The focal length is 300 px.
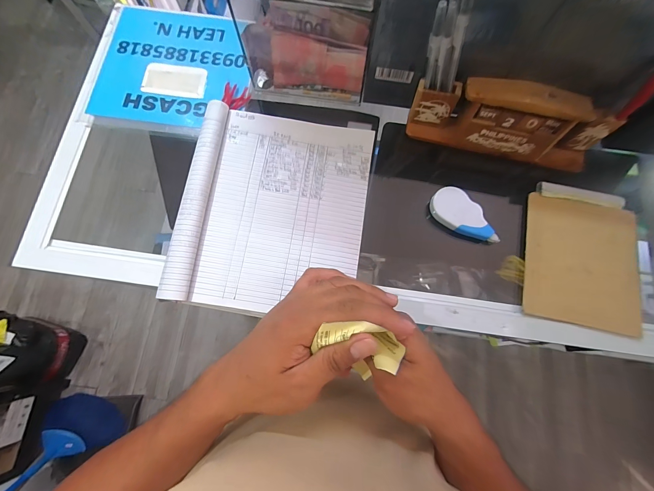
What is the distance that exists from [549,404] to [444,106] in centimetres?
148.2

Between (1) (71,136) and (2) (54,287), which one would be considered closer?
(1) (71,136)

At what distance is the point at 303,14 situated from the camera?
12.60 inches

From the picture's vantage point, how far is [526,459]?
1236 mm

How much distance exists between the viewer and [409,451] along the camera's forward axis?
26.6 centimetres

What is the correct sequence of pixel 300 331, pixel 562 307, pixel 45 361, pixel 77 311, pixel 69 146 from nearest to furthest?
1. pixel 300 331
2. pixel 562 307
3. pixel 69 146
4. pixel 45 361
5. pixel 77 311

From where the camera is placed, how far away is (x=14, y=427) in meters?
1.021

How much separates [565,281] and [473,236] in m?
0.115

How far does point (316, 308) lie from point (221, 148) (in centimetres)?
26.4

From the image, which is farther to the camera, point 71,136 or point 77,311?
point 77,311

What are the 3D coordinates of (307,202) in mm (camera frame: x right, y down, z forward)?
(-24, -53, 370)

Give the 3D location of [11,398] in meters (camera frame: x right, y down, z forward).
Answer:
(-1.115, 0.541, 1.053)

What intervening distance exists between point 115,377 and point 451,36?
5.197ft

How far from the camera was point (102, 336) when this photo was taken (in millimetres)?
1293

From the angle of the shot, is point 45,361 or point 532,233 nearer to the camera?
point 532,233

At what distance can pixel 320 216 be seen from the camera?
367mm

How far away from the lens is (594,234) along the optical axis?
1.204 feet

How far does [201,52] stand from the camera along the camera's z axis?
43.2cm

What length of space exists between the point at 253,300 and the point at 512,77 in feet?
1.266

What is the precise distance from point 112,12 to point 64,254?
14.38 inches

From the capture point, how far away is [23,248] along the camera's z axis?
0.354 m

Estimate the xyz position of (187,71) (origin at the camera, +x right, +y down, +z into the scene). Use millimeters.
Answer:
(-196, -245, 420)

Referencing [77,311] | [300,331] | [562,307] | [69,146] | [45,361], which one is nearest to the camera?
[300,331]
